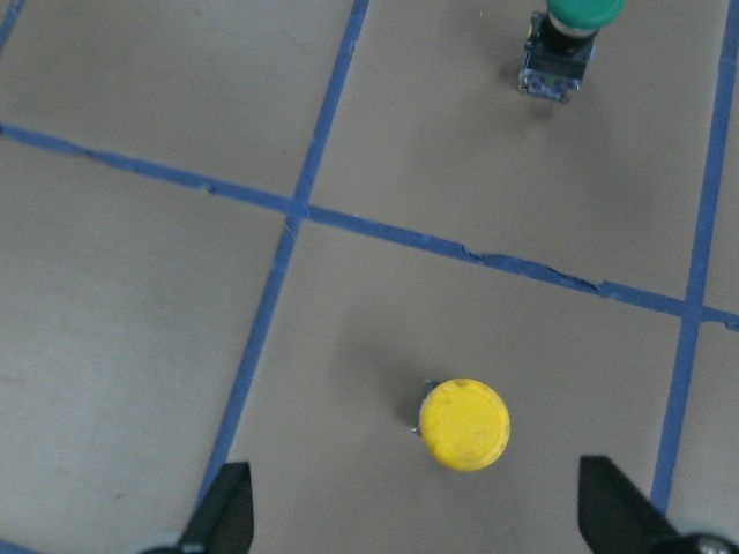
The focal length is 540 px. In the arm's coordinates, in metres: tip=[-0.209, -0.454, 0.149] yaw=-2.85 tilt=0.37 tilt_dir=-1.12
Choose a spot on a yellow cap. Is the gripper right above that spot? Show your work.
Yellow cap: pixel (465, 420)
Where the gripper would land: (411, 443)
Offset right in the image: about 0.024 m
Offset up in the image: about 0.013 m
Image right, in the arm's axes = (cos(yaw), sin(yaw)) = (cos(-2.85), sin(-2.85)) = (-0.958, -0.287)
Image up, in the arm's axes = (-sin(yaw), cos(yaw)) = (0.287, -0.958)
Move = offset right * image right + offset up * image up = 0.024 * (-0.958, -0.287) + 0.013 * (0.287, -0.958) = (-0.019, -0.019) m
New position = tip + move = (-0.209, -0.454) + (-0.019, -0.019) = (-0.228, -0.473) m
Length of the move = sqrt((-0.019)^2 + (-0.019)^2) = 0.027 m
Lined up (within 0.02 m)? 0.027 >= 0.02, so no
